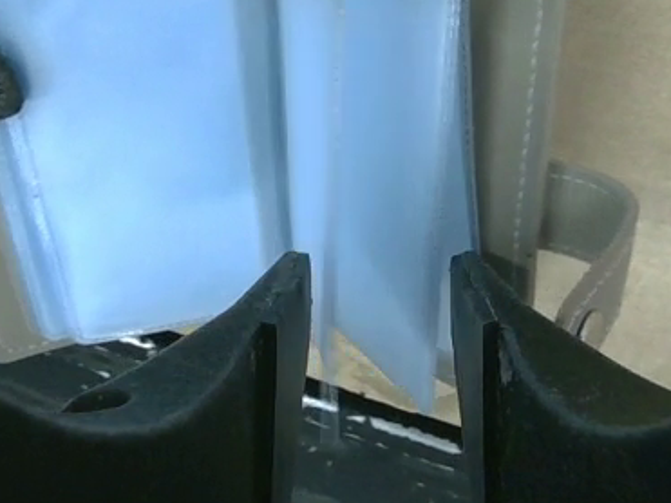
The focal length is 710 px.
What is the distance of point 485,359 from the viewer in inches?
4.07

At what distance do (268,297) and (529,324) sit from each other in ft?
0.138

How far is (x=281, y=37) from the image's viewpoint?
6.31 inches

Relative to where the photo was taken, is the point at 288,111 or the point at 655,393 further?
the point at 288,111

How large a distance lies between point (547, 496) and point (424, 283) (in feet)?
0.283

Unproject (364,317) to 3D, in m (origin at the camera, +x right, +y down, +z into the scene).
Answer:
(0.007, 0.015, 0.169)

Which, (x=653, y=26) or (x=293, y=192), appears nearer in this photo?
(x=653, y=26)

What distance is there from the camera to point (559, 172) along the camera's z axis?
6.47 inches

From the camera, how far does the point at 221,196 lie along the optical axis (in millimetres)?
172

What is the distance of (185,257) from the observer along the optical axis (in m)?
0.179

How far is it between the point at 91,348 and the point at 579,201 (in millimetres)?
171

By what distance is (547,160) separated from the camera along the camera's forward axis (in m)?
0.155

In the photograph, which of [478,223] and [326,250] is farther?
[326,250]

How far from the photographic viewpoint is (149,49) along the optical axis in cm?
15.2

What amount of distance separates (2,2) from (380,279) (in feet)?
0.314

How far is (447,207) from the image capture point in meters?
0.142

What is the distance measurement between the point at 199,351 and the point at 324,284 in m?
0.082

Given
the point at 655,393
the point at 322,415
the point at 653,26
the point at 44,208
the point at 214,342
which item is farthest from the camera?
the point at 322,415

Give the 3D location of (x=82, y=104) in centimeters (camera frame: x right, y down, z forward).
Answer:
(-5.4, -3.2, 15.5)

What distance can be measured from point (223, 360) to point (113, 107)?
8.6cm

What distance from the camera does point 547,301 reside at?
186 millimetres

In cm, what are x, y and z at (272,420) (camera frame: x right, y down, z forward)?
(-0.9, 2.4, 10.5)

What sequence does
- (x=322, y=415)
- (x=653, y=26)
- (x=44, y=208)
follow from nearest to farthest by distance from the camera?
(x=653, y=26)
(x=44, y=208)
(x=322, y=415)
